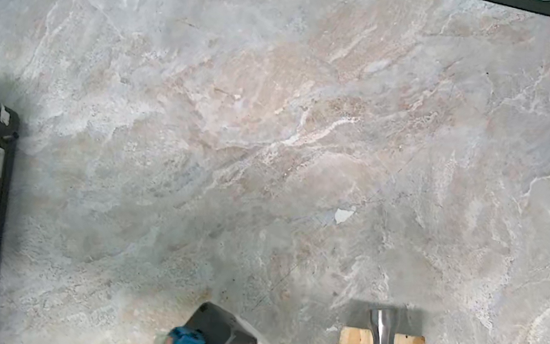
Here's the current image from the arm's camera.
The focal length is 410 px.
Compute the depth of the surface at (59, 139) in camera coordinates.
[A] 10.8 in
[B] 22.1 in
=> B
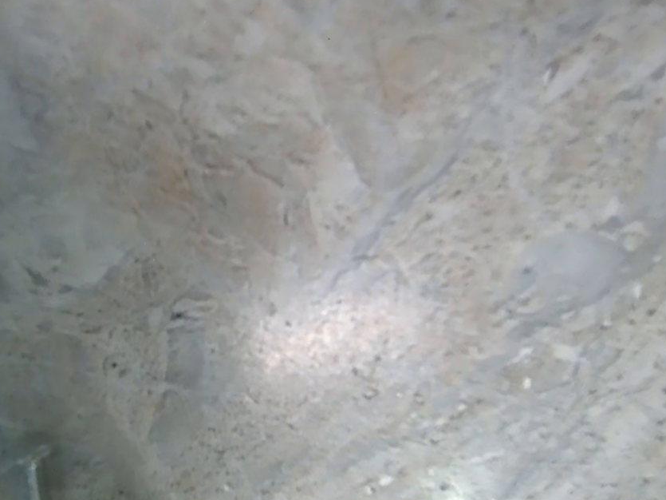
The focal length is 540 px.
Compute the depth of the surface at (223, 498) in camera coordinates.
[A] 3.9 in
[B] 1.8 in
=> A
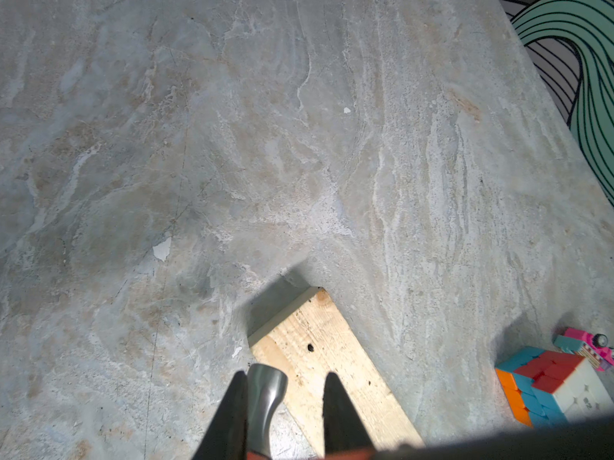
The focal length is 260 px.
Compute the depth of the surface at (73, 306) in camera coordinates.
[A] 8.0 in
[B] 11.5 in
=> A
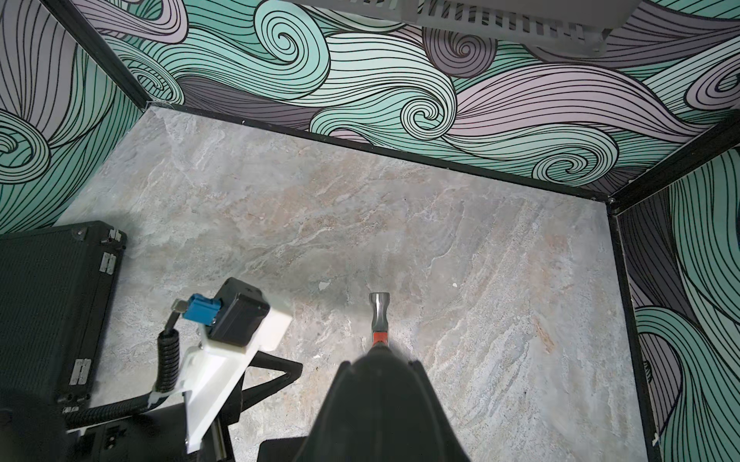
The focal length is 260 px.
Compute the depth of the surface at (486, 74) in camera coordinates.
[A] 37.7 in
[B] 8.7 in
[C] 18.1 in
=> C
